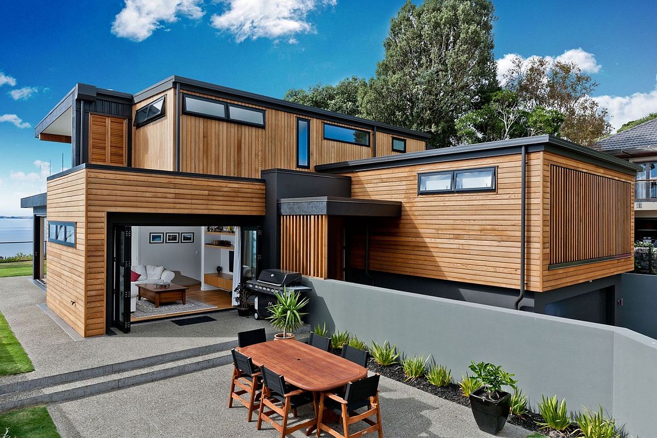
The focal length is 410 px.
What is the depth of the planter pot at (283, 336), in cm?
731.2
